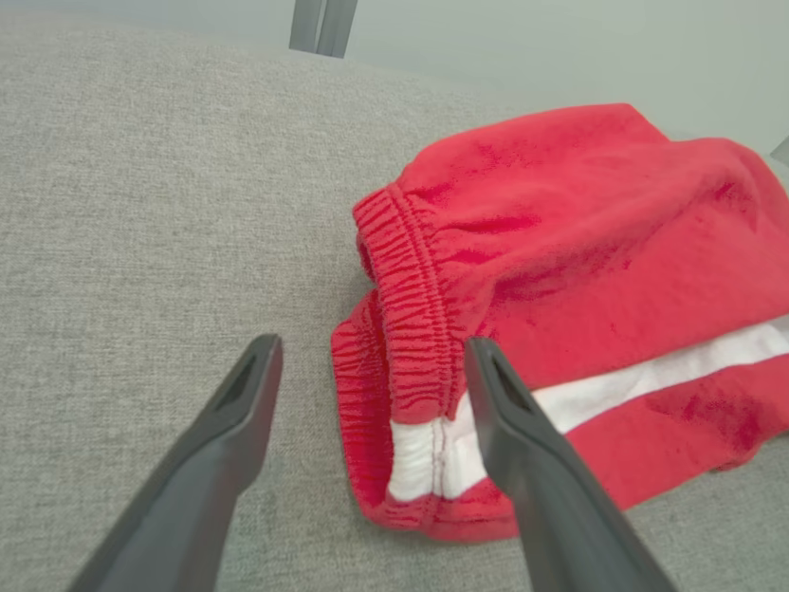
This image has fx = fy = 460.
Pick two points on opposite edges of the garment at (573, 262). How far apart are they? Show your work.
Physical span ≈ 14.5 cm
Edges: (534, 114), (637, 502)
Span in pixels = √((637 − 534)² + (502 − 114)²) = 401 px
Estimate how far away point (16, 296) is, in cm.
15.1
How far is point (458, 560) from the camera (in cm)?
14.4
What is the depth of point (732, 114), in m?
0.84
